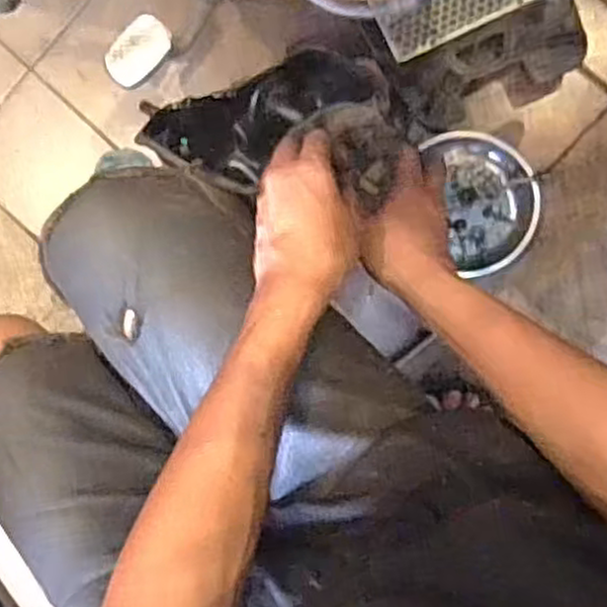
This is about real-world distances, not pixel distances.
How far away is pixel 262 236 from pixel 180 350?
9.8cm

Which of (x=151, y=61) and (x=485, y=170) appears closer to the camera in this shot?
(x=151, y=61)

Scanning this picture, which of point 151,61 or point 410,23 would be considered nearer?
point 151,61

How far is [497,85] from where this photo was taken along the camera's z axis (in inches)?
32.23

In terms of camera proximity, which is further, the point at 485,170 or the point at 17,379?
the point at 485,170

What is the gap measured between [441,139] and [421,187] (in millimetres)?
254

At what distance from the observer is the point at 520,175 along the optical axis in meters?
0.808

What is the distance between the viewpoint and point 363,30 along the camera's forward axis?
79.8cm

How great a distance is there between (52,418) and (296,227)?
25.6 centimetres

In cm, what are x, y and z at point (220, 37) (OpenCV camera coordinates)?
(-9.8, -31.5, 85.5)

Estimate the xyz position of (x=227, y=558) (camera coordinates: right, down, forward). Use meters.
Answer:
(-0.041, 0.136, 0.397)

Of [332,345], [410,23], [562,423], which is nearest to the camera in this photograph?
[562,423]

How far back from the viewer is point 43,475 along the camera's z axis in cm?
55.3

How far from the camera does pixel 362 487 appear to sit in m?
0.490

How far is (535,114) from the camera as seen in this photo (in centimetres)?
83.5

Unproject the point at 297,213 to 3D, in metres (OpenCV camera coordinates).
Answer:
(-0.005, -0.060, 0.484)

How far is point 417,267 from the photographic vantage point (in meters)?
0.555

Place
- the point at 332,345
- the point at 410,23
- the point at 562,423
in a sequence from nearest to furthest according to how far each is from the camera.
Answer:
1. the point at 562,423
2. the point at 332,345
3. the point at 410,23

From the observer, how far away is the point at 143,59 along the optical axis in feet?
1.826

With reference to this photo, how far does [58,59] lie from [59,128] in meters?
0.085

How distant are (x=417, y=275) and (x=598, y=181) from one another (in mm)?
373

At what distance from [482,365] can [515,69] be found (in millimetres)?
433

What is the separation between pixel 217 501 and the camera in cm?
40.1
